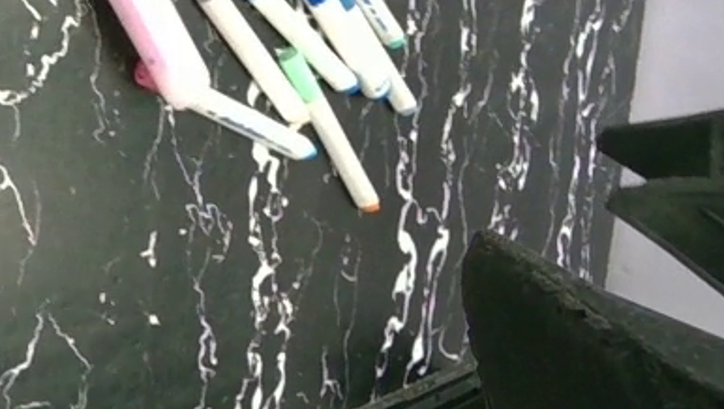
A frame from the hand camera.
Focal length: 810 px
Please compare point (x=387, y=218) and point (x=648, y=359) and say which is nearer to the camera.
Point (x=648, y=359) is closer.
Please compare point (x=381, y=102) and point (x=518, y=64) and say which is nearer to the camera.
Point (x=381, y=102) is closer.
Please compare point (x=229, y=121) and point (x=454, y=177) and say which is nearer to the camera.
Point (x=229, y=121) is closer.
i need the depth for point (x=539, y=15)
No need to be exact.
Looks like 630 millimeters.
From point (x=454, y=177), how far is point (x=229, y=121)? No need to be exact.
Approximately 235 millimeters.
